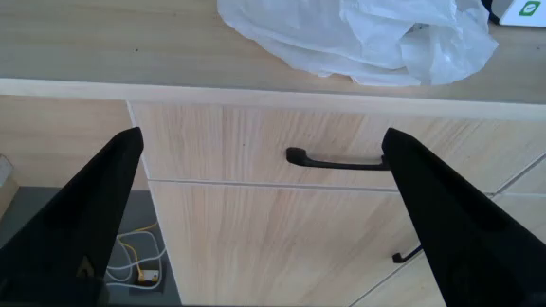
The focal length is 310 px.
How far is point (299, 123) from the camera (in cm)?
32.1
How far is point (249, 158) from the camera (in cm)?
36.6
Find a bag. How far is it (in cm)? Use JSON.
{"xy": [367, 21], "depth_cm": 22.6}
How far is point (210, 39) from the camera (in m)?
0.336
